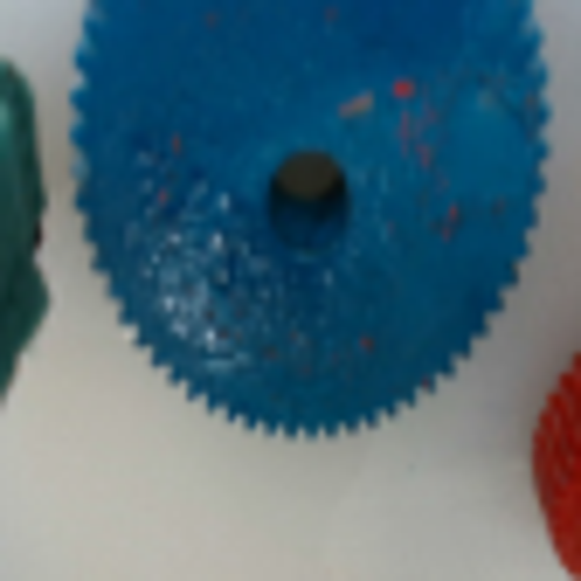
[INFO] the spot at pixel x=197, y=480 camera depth: 370 millimeters
[INFO] Euclidean distance the spot at pixel x=231, y=487 to the spot at pixel x=197, y=480: 27 millimeters
[INFO] the spot at pixel x=459, y=522 depth: 357 millimeters
